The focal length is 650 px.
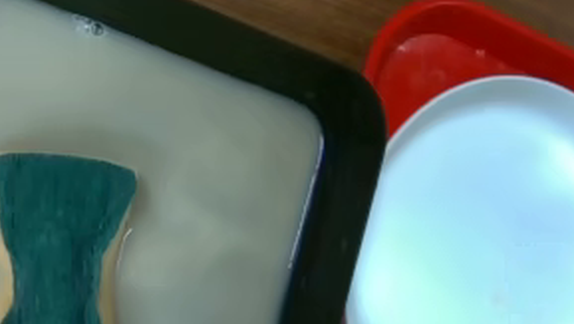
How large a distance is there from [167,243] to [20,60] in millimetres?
90

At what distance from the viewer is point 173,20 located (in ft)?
0.790

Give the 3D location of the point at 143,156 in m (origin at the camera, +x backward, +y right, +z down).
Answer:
(-0.255, -0.057, -0.002)

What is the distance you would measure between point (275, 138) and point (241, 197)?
30 mm

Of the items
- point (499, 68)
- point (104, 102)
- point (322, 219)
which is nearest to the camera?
point (104, 102)

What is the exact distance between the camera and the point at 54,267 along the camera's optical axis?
0.212 m

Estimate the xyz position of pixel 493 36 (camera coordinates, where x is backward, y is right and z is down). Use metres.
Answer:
(-0.323, 0.098, -0.059)

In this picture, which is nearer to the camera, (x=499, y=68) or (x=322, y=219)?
(x=322, y=219)

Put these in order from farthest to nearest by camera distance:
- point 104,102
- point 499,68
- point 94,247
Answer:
point 499,68 > point 104,102 > point 94,247

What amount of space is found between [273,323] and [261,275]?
0.021 meters

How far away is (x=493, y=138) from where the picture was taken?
1.070ft

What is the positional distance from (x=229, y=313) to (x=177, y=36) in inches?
4.45

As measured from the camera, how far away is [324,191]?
0.906 feet

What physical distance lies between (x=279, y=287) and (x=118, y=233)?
0.256ft

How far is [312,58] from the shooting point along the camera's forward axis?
249mm

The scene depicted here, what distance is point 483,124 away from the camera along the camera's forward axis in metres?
0.324

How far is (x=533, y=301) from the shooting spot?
32.9 centimetres

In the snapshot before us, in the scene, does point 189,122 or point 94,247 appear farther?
point 189,122

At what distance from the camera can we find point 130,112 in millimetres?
254

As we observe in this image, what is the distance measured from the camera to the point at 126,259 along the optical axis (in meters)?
0.249

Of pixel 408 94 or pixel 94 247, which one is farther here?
pixel 408 94

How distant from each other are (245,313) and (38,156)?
0.107 m

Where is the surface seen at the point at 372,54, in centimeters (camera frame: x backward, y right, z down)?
(-29.1, 3.7, -4.6)
